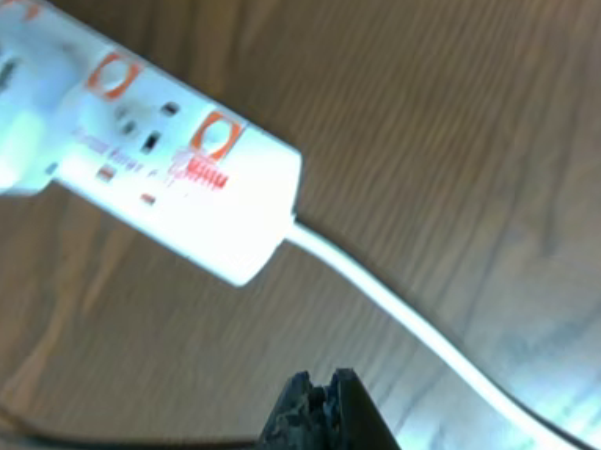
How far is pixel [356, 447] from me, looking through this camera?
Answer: 2.6 inches.
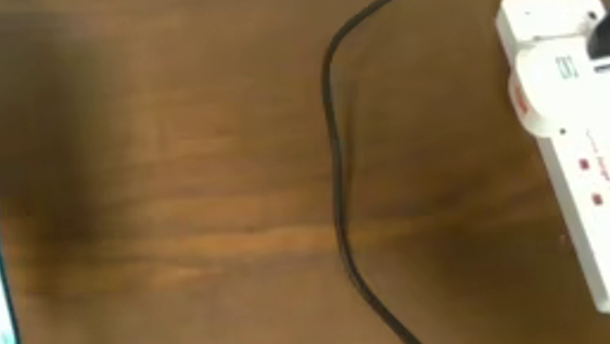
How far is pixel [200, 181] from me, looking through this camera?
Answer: 18.7 inches.
